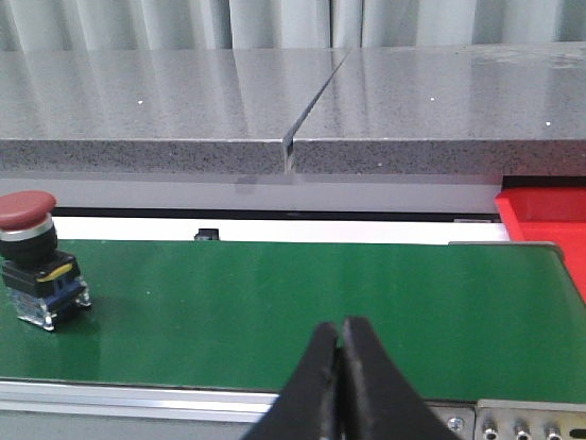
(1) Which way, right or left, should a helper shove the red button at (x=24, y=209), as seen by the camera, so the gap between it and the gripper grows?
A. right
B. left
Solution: B.
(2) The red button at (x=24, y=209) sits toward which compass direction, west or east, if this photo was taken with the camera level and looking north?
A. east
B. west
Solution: B.
